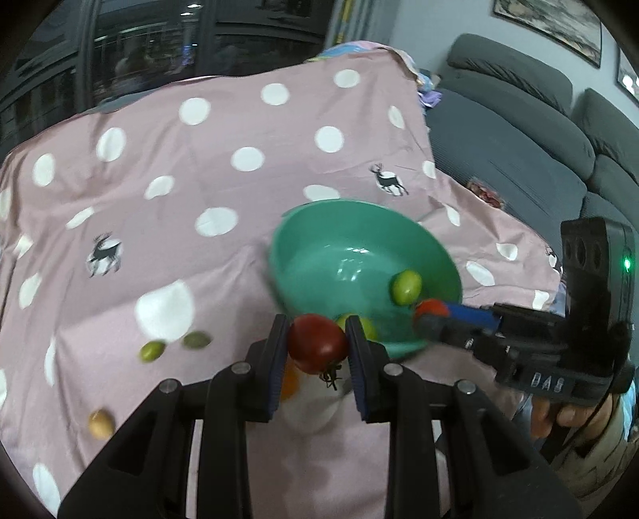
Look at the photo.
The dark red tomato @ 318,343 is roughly 3 cm across.
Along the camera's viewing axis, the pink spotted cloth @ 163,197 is 39 cm out.
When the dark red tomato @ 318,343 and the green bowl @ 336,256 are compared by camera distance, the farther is the green bowl.
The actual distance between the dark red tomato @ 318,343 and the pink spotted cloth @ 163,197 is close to 44 cm.
